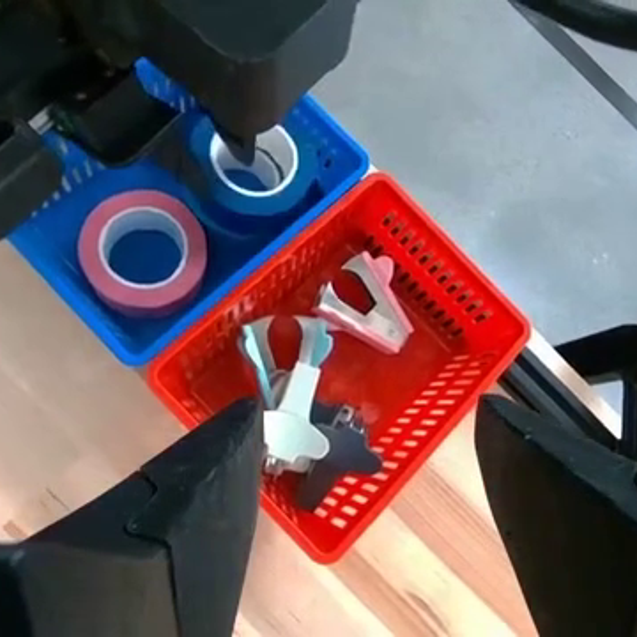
The lateral move that lines the hand up with the red slotted plastic basket near (x=457, y=354) is 0.064 m to the right.
In the pointing direction, the distance still to close between the jaws and the red slotted plastic basket near (x=457, y=354) is 0.197 m.
